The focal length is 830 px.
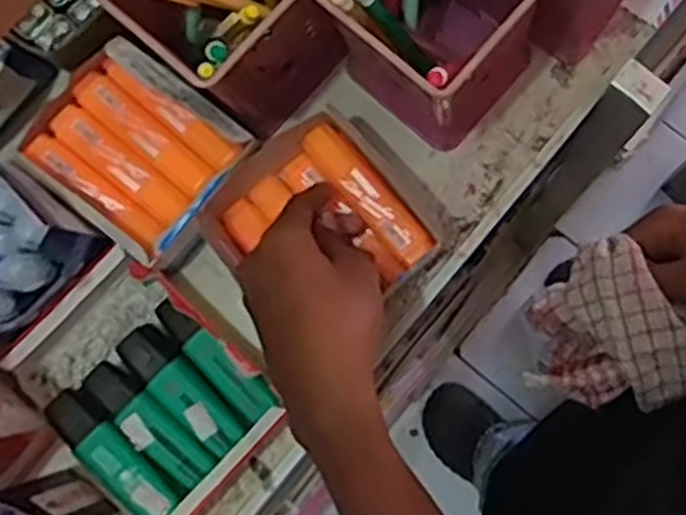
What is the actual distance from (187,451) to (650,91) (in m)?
0.369

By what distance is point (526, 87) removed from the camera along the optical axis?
557mm

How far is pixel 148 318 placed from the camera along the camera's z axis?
57.7 cm

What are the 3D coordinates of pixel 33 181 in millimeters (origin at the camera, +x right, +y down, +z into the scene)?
(-187, -49, 537)

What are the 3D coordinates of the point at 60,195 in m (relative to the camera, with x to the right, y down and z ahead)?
(-0.171, -0.040, 0.539)

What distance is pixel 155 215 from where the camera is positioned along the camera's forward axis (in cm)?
54.0

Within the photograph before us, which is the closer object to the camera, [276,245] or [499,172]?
[276,245]

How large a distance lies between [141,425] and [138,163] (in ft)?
0.526

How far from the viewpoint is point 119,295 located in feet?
1.915

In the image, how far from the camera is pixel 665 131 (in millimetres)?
1479

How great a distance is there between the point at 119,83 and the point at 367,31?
0.187 meters

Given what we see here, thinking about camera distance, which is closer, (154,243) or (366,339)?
(366,339)

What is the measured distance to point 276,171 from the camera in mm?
567

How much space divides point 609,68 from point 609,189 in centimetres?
103.6

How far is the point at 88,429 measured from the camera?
1.783 ft

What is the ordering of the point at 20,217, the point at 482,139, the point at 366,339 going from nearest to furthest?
the point at 366,339 → the point at 20,217 → the point at 482,139

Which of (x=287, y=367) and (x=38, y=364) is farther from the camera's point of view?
(x=38, y=364)

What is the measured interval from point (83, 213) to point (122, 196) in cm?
2.4

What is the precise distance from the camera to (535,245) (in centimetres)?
140.4

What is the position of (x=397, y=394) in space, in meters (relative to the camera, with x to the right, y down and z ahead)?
(0.092, 0.220, 1.379)

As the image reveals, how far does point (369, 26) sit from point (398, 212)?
132mm

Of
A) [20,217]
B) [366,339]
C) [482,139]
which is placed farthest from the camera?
[482,139]

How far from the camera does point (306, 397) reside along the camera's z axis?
1.417 feet
